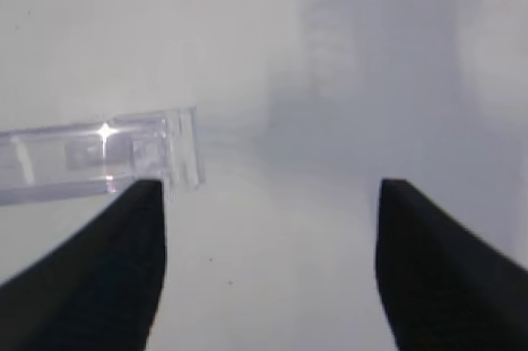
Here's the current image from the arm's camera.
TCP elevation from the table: 14 centimeters.
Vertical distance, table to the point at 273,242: 0 centimeters.
